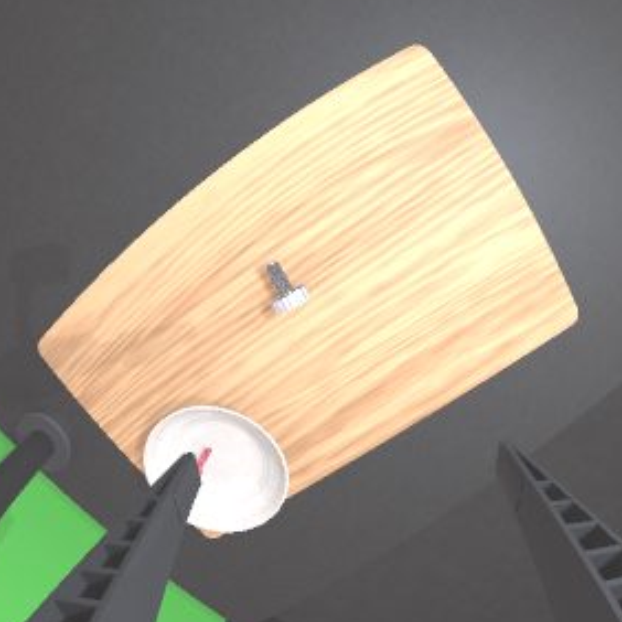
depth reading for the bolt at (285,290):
0.433 m
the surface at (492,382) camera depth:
0.470 m
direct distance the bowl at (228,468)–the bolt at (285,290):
0.229 m
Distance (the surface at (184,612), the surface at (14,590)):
0.304 m
